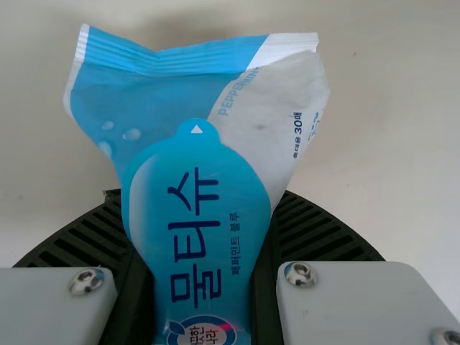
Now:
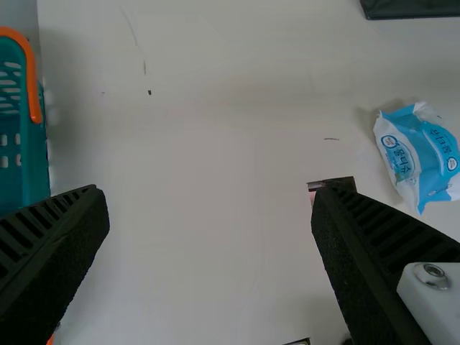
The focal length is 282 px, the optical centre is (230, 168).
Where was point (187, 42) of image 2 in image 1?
out of view
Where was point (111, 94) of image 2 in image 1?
out of view
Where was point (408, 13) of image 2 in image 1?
out of view
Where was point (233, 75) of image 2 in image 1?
out of view
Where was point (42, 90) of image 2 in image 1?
out of view
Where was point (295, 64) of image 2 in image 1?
out of view
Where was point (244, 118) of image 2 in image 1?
out of view
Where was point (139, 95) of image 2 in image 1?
out of view
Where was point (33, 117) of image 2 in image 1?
out of view
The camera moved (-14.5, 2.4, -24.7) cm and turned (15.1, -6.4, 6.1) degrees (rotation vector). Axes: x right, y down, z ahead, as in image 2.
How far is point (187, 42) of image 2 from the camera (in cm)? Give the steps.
Match in image 1: out of view, so can't triangulate
Depth ≈ 39.3 cm
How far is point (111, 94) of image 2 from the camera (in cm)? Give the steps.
Match in image 1: out of view, so can't triangulate
Depth ≈ 36.0 cm
